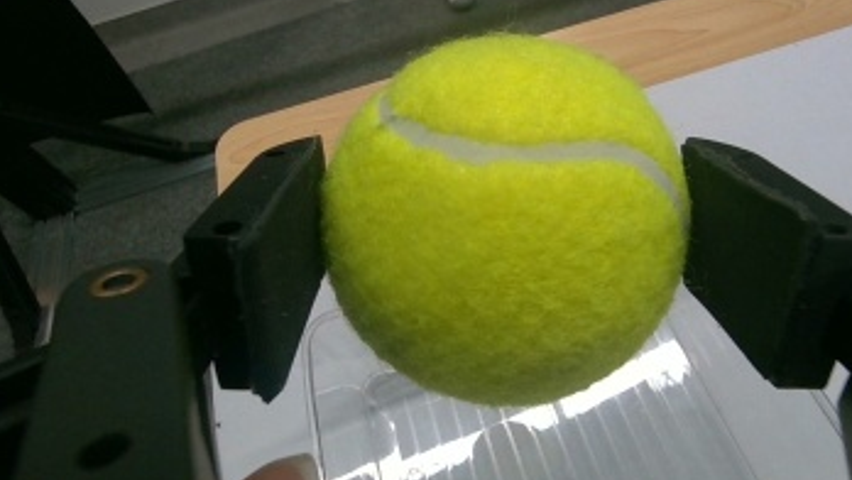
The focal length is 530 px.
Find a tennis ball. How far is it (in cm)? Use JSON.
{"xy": [505, 214], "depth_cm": 6.4}
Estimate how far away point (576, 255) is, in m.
0.07
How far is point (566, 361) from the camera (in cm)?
7.3
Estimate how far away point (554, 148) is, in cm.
6.5
